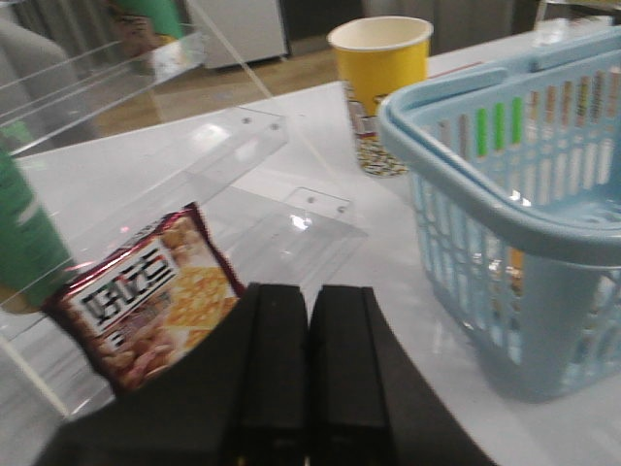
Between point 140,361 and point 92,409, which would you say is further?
point 92,409

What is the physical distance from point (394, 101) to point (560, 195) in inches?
9.73

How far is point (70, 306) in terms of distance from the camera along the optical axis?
13.28 inches

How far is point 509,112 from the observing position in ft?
1.428

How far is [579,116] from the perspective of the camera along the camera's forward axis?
46.6 cm

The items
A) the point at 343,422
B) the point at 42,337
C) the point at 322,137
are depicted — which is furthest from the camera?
the point at 322,137

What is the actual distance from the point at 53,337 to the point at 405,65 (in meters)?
0.470

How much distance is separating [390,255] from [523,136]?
6.94 inches

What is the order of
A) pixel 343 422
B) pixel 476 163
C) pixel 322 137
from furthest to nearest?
pixel 322 137 → pixel 476 163 → pixel 343 422

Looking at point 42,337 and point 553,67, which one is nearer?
point 553,67

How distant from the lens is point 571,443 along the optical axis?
0.333 metres

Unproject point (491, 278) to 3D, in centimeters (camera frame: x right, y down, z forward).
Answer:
(12.6, 4.7, 33.5)

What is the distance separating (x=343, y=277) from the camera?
0.498 meters

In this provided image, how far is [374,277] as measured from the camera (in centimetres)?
49.1

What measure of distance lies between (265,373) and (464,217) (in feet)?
0.894

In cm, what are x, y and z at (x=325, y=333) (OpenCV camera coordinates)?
(0.3, 2.4, 9.3)

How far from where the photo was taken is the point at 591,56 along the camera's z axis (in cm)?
44.1

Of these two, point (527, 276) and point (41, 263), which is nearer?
point (527, 276)

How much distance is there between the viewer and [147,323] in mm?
374

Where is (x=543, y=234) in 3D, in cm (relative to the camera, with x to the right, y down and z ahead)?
(11.7, 1.2, 24.2)

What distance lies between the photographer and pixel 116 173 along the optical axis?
0.760 metres

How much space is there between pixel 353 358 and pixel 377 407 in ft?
0.040

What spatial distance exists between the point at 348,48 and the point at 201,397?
512mm
